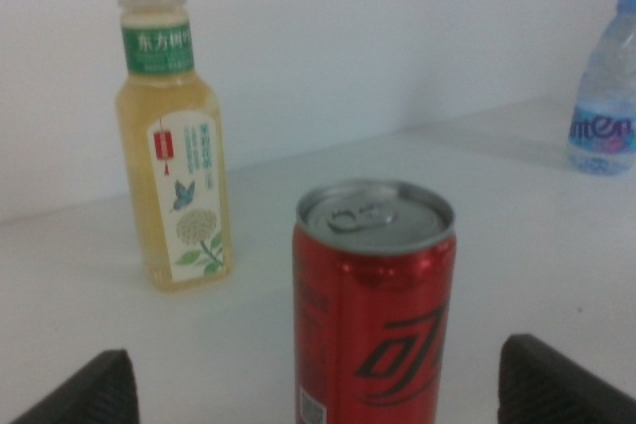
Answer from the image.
Suppose the picture were reflected as in a mirror. Where would the bottle at 170,119 sit relative to the gripper, left or right? Answer: Right
If this photo were placed immediately to the left of another photo, would the bottle at 170,119 be closer to the join than to this photo's outer edge? Answer: No
